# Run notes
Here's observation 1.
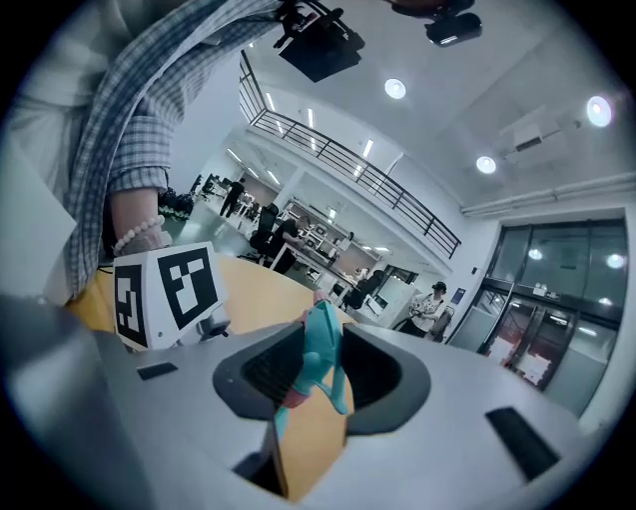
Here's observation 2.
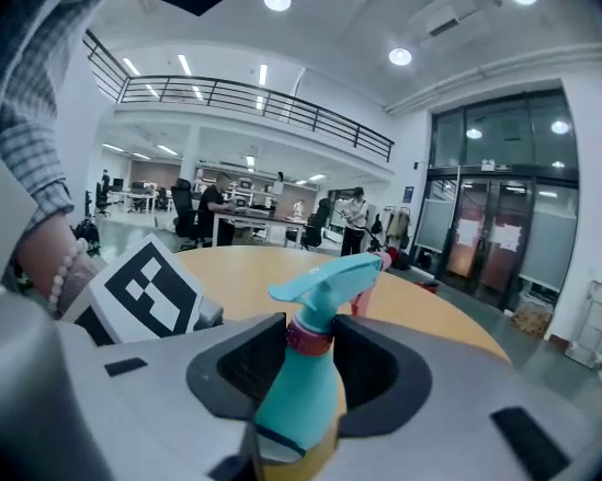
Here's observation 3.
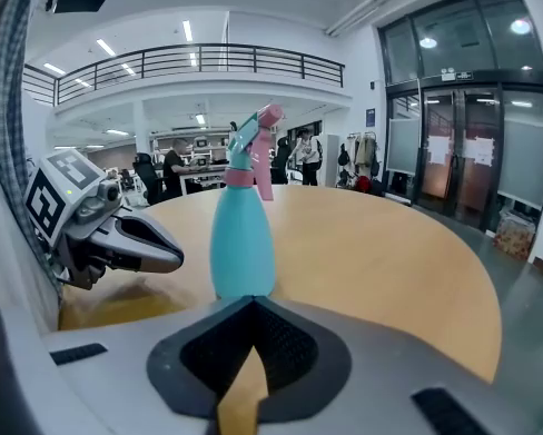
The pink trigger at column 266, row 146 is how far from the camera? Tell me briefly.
Estimated at 0.5 feet.
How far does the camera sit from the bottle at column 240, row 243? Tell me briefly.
0.6 feet from the camera.
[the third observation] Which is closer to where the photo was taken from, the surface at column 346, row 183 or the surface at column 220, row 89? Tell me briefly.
The surface at column 220, row 89 is nearer.
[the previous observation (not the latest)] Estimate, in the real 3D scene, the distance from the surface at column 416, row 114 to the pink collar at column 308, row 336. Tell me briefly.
It comes to 18.5 feet.
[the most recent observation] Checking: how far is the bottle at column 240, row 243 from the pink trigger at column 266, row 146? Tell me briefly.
I'd say 0.3 feet.
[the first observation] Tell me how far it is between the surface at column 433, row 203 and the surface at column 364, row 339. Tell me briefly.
Around 16.8 feet, point to point.
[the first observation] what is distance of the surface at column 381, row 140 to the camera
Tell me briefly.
I'd say 11.3 feet.
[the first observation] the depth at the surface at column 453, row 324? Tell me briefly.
It's about 8.7 feet away.
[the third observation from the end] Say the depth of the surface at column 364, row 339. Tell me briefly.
0.3 feet from the camera.
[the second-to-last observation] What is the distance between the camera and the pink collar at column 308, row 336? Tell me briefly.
The depth is 0.3 feet.
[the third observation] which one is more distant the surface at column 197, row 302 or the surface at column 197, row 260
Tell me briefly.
I'd go with the surface at column 197, row 260.
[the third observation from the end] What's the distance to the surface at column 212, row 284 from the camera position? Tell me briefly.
I'd say 0.4 feet.
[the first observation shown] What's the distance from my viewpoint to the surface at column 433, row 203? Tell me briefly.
Looks like 11.9 feet.
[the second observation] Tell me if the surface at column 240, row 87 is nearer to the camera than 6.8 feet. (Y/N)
N
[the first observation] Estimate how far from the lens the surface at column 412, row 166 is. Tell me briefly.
Somewhere near 11.9 feet.
